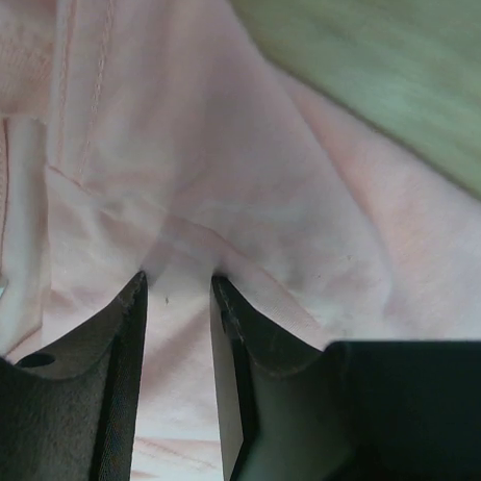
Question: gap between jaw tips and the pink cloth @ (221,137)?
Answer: 57 mm.

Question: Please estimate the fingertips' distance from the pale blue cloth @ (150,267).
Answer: This photo doesn't show any pale blue cloth.

